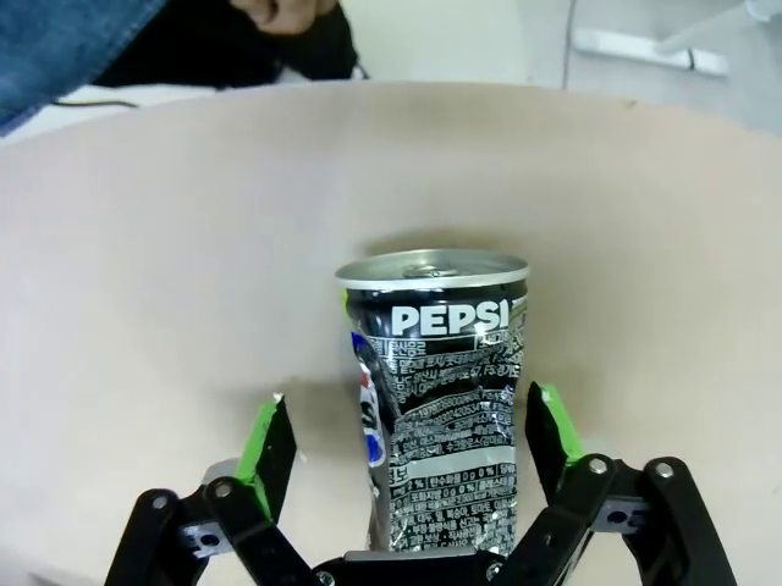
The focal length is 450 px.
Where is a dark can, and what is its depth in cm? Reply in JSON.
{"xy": [438, 316], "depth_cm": 10.4}
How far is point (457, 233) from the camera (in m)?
0.138
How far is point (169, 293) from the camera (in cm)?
14.7
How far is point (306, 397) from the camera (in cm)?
15.4
